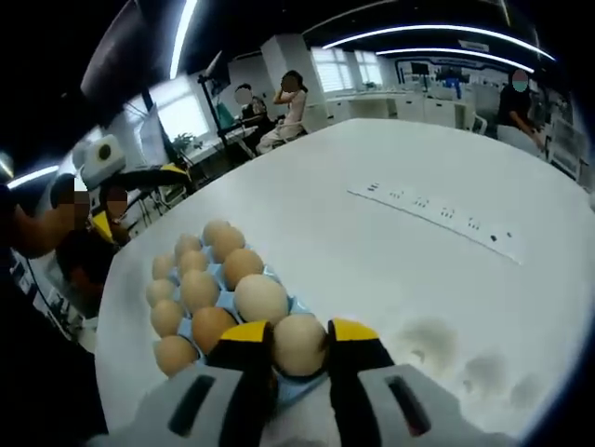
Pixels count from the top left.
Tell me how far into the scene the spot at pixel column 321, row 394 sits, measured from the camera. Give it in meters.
I'd say 0.082 meters.

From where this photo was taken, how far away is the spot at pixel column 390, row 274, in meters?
That's 0.169 meters.

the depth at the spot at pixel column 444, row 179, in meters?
Depth: 0.260 meters.

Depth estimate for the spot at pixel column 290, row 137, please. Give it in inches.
The spot at pixel column 290, row 137 sits about 77.2 inches away.

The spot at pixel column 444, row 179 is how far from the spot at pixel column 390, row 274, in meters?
About 0.227 meters.

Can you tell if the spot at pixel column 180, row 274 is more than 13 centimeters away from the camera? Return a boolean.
True

